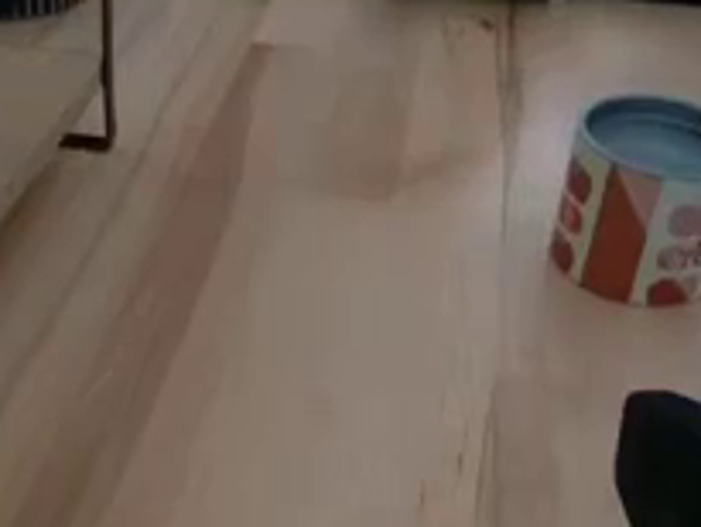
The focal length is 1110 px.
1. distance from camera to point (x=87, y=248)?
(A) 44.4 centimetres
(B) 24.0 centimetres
A
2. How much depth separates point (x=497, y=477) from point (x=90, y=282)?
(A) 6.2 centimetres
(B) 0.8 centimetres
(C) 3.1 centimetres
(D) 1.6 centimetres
A
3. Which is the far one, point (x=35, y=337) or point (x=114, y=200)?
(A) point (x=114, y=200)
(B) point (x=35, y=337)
A
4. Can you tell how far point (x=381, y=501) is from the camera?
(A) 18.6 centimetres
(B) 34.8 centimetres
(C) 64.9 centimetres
B
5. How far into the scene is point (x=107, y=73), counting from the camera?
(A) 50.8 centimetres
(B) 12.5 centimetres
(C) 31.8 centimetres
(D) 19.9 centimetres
A
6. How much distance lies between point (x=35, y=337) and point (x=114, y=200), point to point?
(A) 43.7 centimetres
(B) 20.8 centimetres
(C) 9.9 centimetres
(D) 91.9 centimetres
C
